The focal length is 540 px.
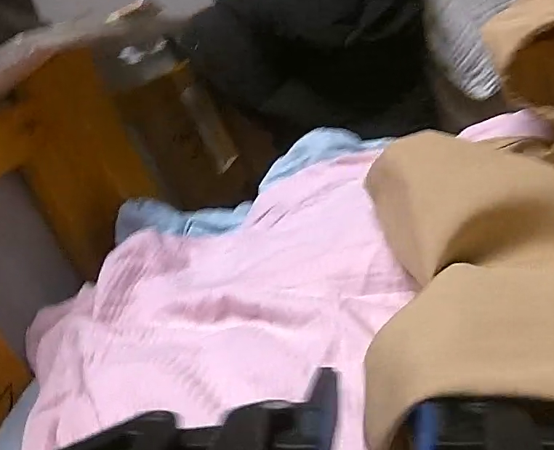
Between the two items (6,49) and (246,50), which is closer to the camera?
(6,49)

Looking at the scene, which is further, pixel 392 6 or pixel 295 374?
pixel 392 6

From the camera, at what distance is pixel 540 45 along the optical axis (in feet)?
0.937

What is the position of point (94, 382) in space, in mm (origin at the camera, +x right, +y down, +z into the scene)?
(-106, 86, 286)

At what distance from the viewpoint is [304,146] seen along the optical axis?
45.9cm

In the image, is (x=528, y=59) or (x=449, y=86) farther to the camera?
(x=449, y=86)

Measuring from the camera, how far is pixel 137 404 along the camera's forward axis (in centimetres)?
25.5

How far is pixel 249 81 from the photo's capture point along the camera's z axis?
798mm

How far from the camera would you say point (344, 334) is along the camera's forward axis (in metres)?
0.244

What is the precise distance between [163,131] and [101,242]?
0.873 feet

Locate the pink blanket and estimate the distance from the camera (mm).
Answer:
(236, 299), 309 mm

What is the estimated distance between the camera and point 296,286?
29.8cm

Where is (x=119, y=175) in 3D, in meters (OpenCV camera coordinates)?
(-0.165, -0.052, 0.547)

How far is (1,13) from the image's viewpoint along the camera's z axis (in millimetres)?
472

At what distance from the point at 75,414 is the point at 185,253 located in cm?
19.5

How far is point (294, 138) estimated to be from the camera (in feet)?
2.671

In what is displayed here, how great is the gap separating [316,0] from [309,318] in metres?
0.545

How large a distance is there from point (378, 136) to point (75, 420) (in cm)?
56.3
